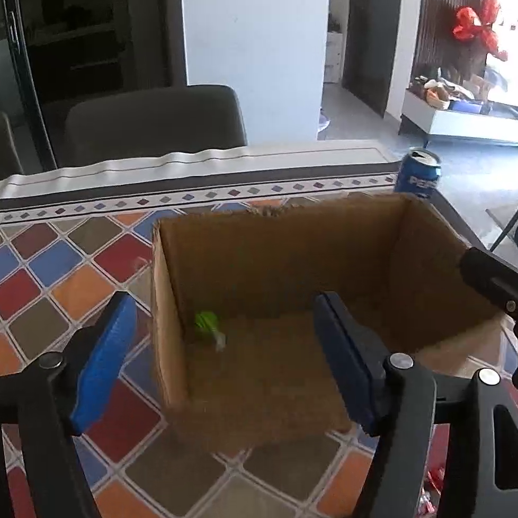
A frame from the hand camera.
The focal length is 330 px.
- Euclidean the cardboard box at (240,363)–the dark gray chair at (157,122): 48.4 centimeters.
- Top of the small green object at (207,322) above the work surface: 3.3 centimeters.
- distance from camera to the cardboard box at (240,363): 28.7 centimeters.
